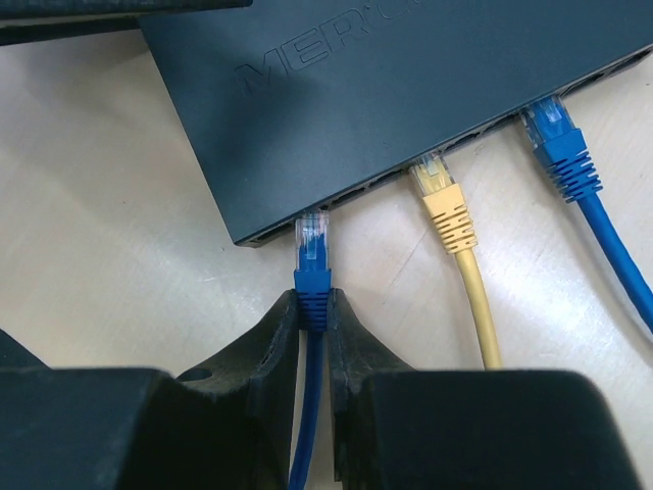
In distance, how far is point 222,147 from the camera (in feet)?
0.44

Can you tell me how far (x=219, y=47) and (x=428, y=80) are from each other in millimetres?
68

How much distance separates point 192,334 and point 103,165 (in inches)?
3.23

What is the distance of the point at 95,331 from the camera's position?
167 mm

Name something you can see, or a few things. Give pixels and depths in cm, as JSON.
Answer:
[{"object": "blue plug", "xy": [312, 254], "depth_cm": 14.1}, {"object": "yellow plug", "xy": [441, 198], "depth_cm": 13.5}]

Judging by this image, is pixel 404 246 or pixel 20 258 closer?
pixel 404 246

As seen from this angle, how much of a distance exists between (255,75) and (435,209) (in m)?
0.07

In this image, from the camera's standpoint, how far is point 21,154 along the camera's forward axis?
0.18 metres

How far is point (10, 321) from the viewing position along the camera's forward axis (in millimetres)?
172

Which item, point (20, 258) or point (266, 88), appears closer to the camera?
point (266, 88)

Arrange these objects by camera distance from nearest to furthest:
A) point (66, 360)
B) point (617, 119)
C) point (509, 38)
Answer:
point (509, 38), point (617, 119), point (66, 360)

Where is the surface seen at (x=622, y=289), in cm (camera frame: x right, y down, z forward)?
(10.4, 1.5, 14.1)

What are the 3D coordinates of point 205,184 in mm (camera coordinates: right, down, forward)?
(-50, -26, 164)

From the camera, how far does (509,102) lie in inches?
4.81

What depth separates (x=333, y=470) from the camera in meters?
0.15

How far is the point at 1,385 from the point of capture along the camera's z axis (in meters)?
0.03

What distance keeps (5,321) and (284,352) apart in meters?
0.15

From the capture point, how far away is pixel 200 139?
135mm
